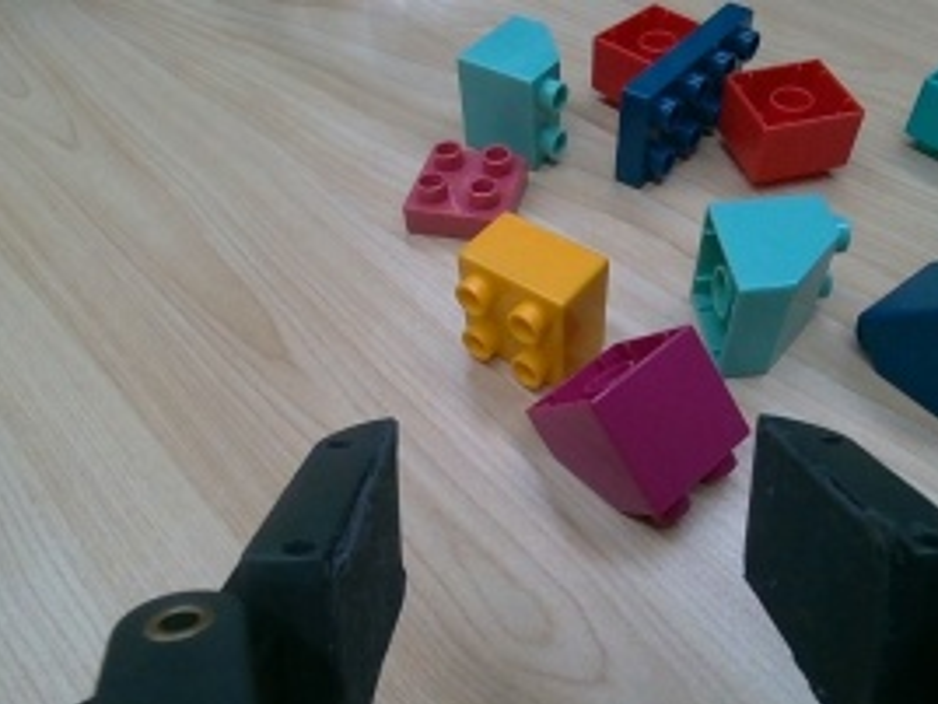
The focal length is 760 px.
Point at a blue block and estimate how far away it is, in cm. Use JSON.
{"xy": [673, 96], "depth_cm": 22.5}
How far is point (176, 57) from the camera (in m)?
0.307
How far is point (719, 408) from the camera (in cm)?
16.4
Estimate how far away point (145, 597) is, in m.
0.168
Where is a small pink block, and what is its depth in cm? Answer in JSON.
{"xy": [642, 429], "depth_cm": 15.7}
